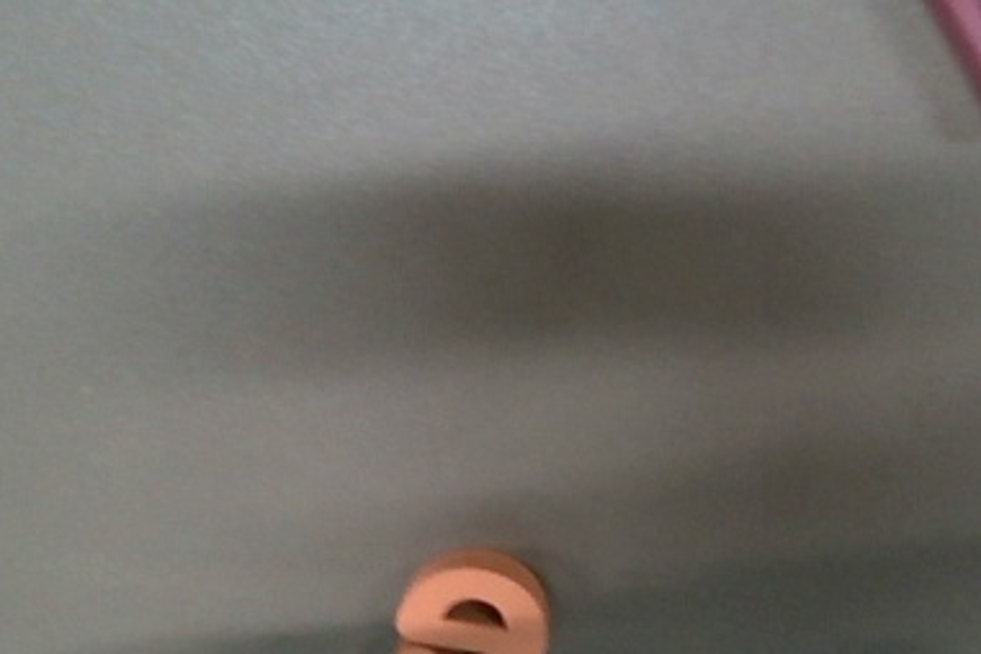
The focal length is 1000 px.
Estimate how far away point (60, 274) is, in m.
0.156
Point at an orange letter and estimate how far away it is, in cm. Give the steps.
Position in the image: (472, 621)
Edges: (397, 625), (547, 625)
Span in the image = 547 - 397 = 150 px
True span: about 2.5 cm
Distance from the camera = focal length * true span / span in the image = 1000 * 2.5 / 150 = 16.7 cm
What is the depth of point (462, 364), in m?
0.161
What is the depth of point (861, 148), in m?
0.154
